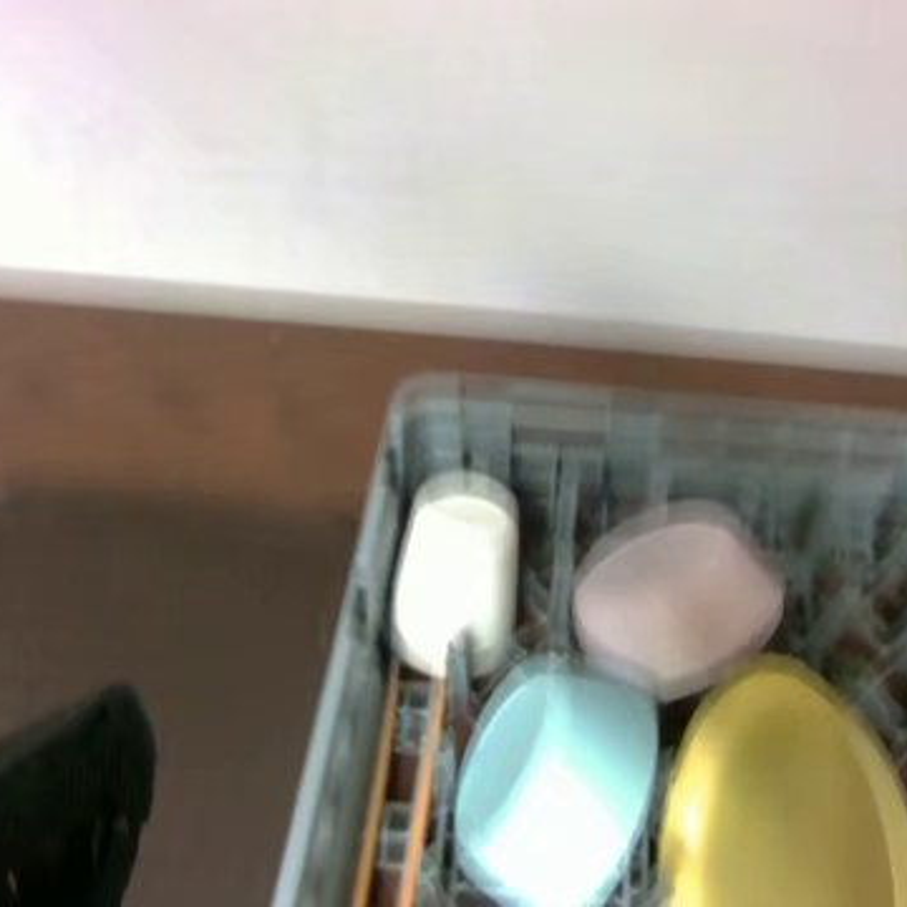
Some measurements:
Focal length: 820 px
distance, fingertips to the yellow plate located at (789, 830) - 31.4 cm
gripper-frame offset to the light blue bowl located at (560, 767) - right 0.8 cm / down 19.8 cm / forward 19.0 cm
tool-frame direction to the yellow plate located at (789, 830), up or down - down
